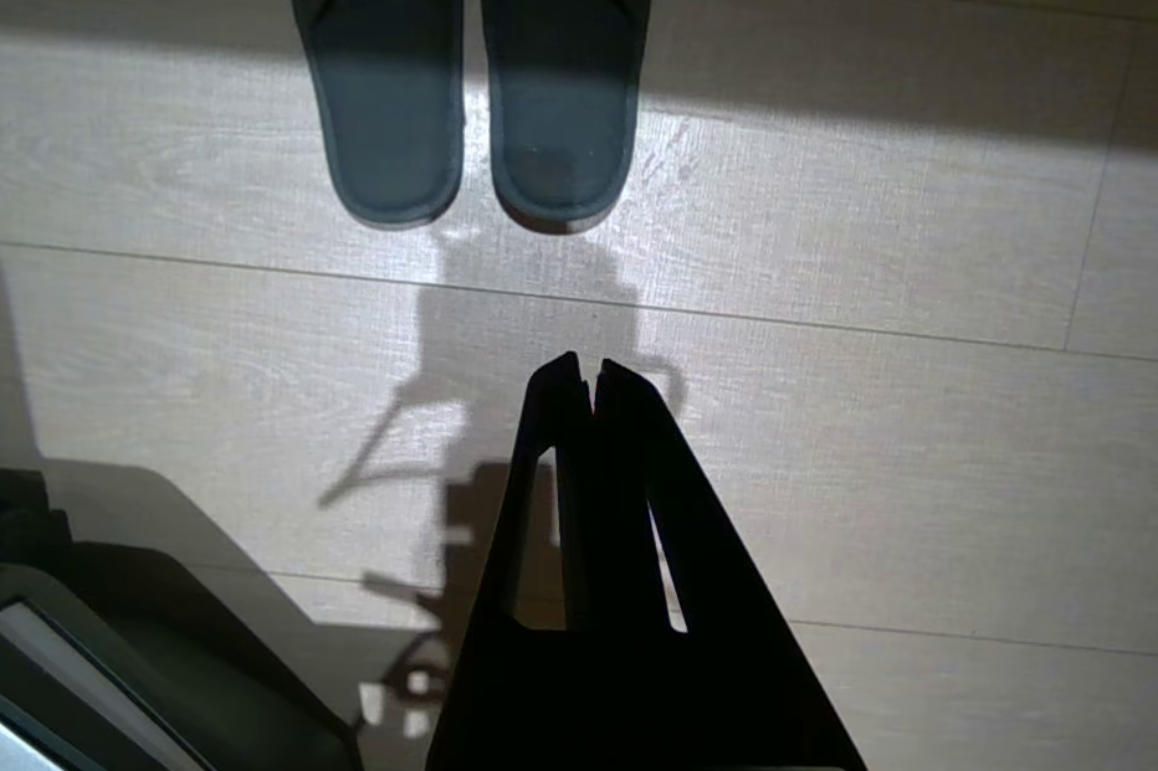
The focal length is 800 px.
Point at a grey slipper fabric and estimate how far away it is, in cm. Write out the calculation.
Pixel: (378, 10)
Edge pixels: (317, 95), (461, 94)
Size in pixels = √((461 - 317)² + (95 - 94)²) = 144 px
True size ≈ 8.3 cm
Distance = focal length · true size / size in pixels = 800 · 8.3 / 144 = 46.1 cm
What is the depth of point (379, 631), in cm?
53.0
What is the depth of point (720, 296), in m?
0.490
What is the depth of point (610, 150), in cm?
44.9
